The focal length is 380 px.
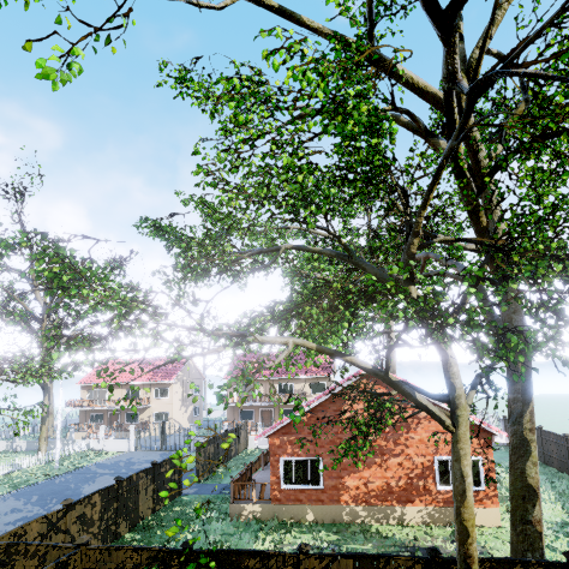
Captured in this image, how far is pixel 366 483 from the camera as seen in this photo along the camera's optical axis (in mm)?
16641

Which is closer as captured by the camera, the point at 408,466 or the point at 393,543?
the point at 393,543

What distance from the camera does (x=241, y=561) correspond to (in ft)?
30.2

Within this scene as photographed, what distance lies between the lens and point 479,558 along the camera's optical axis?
27.1 ft

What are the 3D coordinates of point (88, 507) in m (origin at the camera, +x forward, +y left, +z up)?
(14.43, 7.60, -8.68)

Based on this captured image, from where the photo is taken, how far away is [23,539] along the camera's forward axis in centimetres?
1160

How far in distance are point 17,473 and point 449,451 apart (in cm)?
3145

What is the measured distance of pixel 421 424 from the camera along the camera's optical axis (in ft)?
55.1

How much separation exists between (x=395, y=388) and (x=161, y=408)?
151 feet

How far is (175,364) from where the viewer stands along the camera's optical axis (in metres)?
52.0

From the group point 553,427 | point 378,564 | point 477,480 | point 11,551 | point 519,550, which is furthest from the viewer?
point 553,427

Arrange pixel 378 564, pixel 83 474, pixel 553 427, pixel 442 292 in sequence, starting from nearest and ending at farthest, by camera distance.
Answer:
pixel 442 292, pixel 378 564, pixel 83 474, pixel 553 427

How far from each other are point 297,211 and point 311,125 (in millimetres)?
3624

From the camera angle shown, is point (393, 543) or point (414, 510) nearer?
point (393, 543)

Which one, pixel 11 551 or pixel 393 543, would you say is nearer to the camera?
pixel 11 551

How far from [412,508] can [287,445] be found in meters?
6.14

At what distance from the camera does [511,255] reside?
7993mm

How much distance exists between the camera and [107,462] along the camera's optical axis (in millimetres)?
32368

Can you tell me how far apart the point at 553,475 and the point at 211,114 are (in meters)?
29.0

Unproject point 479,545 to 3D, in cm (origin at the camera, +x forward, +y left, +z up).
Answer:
(1377, -749, -1004)

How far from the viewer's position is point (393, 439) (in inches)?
664

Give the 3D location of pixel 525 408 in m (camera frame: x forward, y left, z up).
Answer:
(11.55, -7.54, -3.92)

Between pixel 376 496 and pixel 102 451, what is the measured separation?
3096 centimetres
